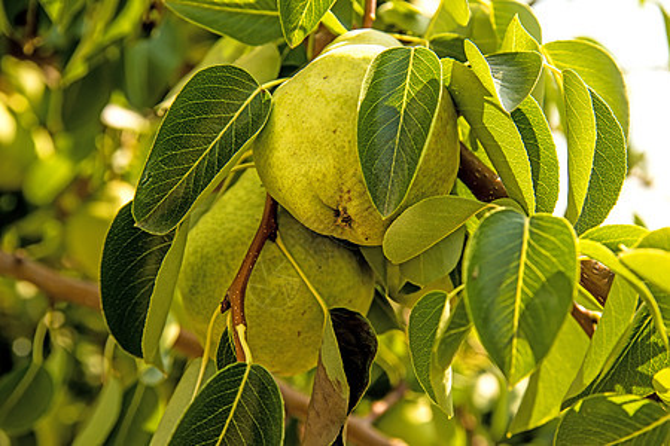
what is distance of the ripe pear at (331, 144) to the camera 464 mm.
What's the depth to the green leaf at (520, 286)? 386 mm.
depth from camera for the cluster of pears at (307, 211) 481 mm.
